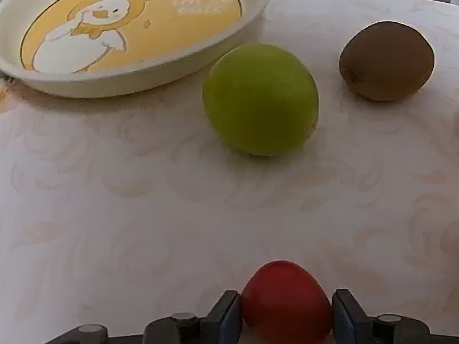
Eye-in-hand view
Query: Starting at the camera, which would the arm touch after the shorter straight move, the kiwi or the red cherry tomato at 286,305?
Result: the red cherry tomato
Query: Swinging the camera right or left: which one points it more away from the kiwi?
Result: left
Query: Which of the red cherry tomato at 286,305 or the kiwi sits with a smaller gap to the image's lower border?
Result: the red cherry tomato
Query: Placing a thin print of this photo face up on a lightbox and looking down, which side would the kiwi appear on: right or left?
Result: right
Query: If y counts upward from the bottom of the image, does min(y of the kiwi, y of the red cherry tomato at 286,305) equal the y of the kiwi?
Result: no
